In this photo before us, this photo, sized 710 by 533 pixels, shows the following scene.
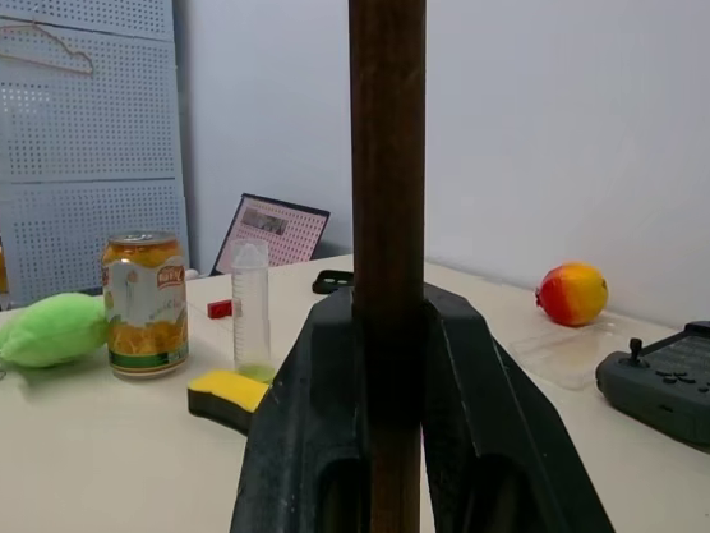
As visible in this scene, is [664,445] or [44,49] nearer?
[664,445]

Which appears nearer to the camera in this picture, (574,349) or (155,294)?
(155,294)

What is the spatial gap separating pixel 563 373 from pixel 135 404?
359mm

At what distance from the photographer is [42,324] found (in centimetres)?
39.1

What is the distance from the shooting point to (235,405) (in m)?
0.345

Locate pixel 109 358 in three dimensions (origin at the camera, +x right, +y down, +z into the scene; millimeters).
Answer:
(-207, 78, 412)

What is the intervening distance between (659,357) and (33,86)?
4.603ft

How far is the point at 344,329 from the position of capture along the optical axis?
3.05 inches

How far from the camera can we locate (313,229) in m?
0.973

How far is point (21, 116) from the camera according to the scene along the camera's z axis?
3.880 ft

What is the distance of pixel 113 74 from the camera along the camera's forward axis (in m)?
1.289

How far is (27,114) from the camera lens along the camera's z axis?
1.190 meters

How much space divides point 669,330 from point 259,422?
60.5 cm

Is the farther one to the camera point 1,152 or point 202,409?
point 1,152

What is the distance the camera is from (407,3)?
0.072 metres

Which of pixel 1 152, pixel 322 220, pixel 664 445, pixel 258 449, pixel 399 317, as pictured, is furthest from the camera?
pixel 1 152

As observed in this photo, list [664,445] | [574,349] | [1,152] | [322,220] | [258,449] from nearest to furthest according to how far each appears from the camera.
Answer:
[258,449], [664,445], [574,349], [322,220], [1,152]

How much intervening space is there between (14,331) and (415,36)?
426 millimetres

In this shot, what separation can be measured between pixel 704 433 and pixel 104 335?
460 millimetres

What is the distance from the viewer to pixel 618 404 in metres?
0.390

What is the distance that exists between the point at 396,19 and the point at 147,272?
14.45 inches

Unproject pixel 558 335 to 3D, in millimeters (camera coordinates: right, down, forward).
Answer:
(216, 72, 535)

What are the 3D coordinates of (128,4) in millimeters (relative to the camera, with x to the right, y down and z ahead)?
(-605, -701, 1277)
